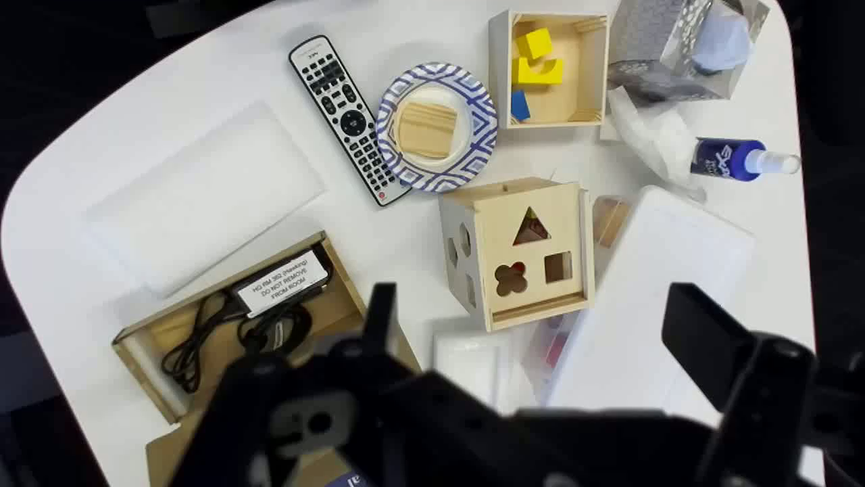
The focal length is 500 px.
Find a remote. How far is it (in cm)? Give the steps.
Pixel: (324, 88)
Endpoints: (304, 42), (397, 200)
Size in pixels = sqrt((397 - 304)**2 + (200 - 42)**2) = 183 px
Physical size ~ 20.7 cm
Depth = focal length * physical size / size in pixels = 500 * 20.7 / 183 = 56.6 cm
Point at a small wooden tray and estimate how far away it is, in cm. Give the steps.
Pixel: (501, 74)
Endpoints: (489, 70), (607, 70)
Size in pixels = 607 - 489 = 118 px
Physical size ~ 14.6 cm
Depth = focal length * physical size / size in pixels = 500 * 14.6 / 118 = 61.9 cm
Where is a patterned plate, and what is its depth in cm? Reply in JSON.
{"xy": [482, 129], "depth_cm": 61.9}
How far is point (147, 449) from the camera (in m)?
0.551
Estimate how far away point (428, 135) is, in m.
0.619
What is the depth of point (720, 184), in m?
0.758
